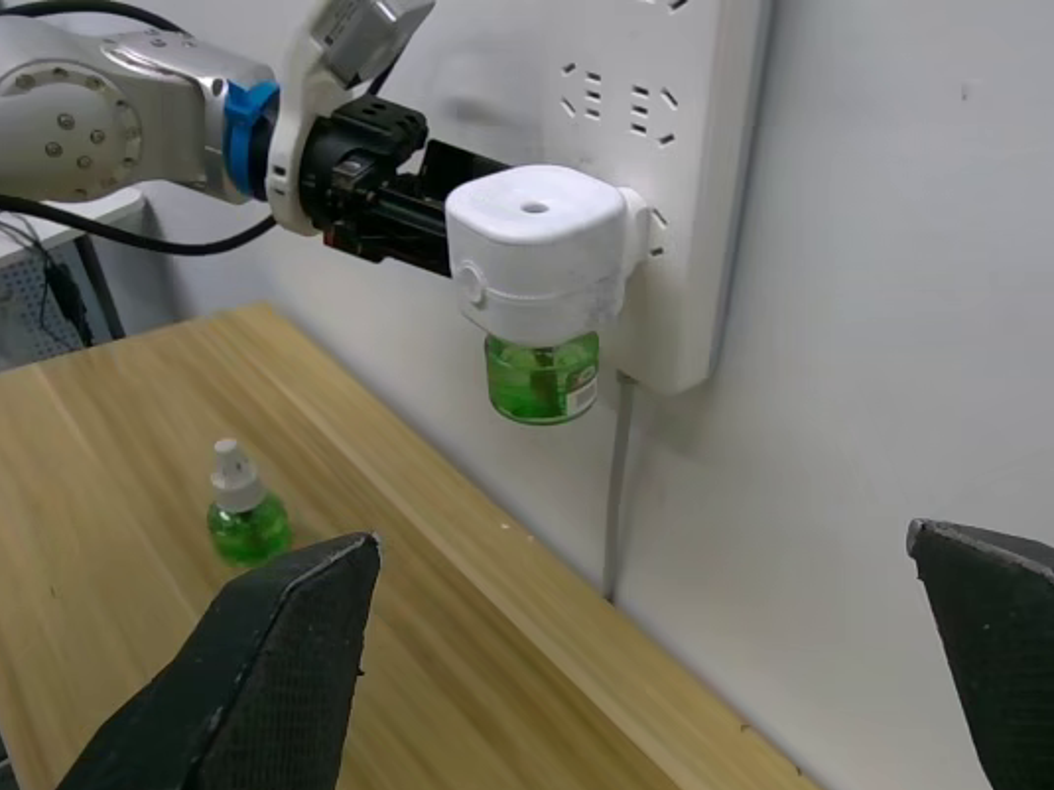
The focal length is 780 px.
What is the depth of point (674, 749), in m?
0.381
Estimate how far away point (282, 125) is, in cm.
29.1
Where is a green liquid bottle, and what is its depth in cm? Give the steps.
Location: (540, 385)
Edge pixels: (490, 382), (598, 378)
Apparent size = √((598 - 490)² + (382 - 378)²) = 108 px
Physical size ≈ 4.1 cm
Depth = focal length × physical size / apparent size = 780 × 4.1 / 108 = 29.6 cm
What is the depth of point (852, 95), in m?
0.249
